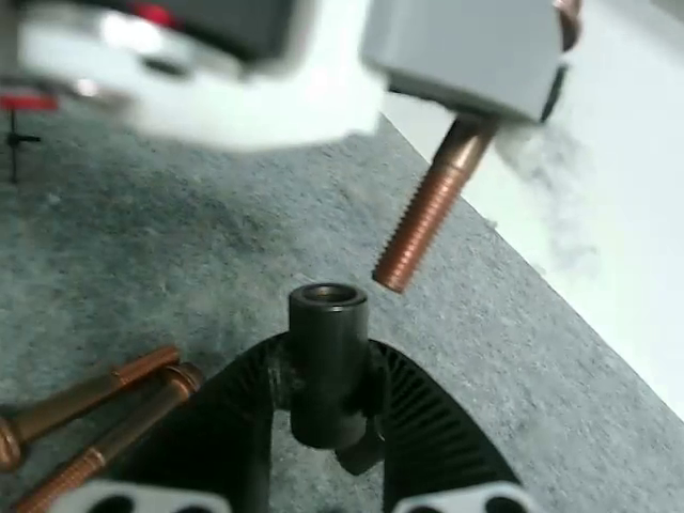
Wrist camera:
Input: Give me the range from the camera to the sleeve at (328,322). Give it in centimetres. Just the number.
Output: 10.7
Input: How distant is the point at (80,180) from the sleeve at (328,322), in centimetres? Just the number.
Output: 19.6
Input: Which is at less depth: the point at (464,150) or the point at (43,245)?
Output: point at (464,150)
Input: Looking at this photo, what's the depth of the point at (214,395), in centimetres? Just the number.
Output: 9.8
